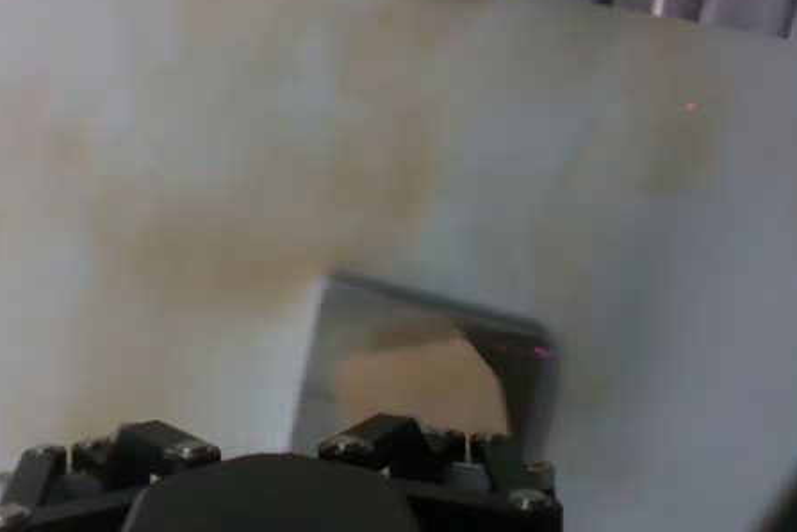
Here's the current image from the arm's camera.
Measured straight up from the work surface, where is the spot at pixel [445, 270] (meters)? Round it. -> Its height is 0.00 m.
